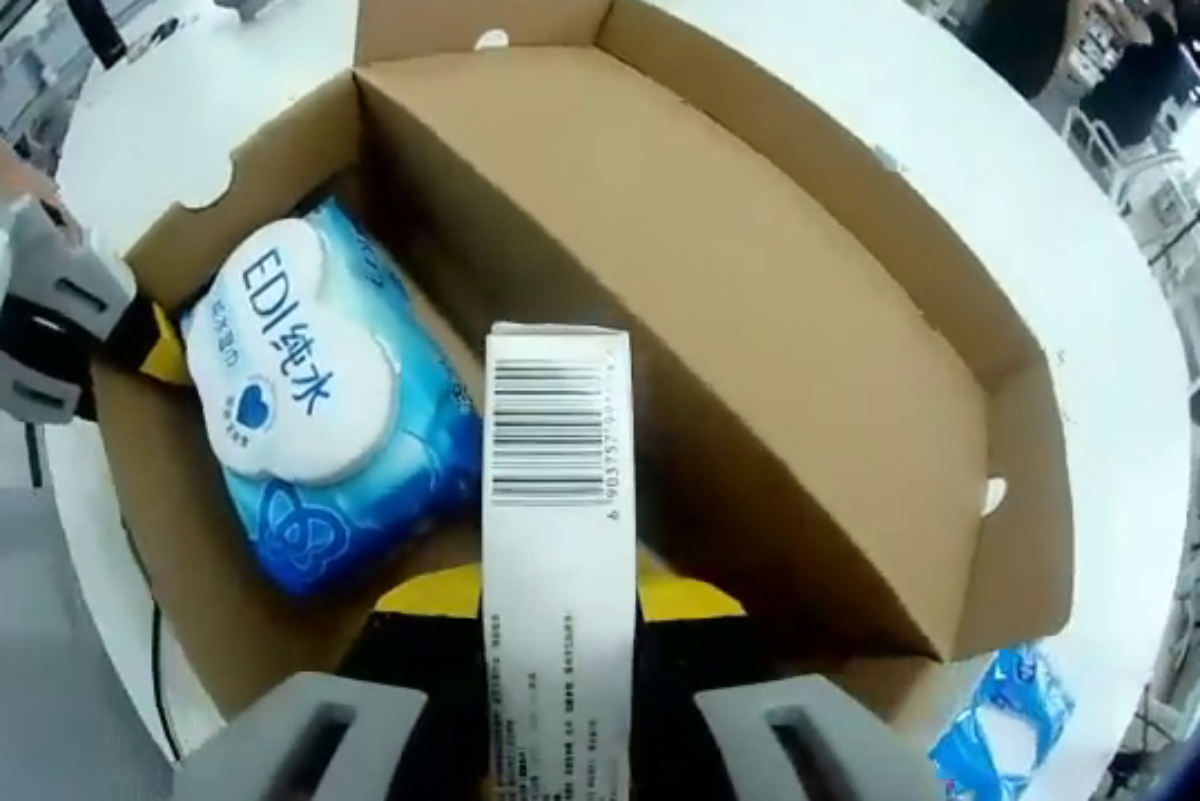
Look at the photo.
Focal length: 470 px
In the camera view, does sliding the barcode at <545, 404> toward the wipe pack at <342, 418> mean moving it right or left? left
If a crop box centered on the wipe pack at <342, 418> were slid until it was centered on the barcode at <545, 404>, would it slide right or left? right
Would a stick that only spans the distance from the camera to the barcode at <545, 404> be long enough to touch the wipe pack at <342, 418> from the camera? no
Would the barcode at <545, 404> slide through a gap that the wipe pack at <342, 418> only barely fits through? yes
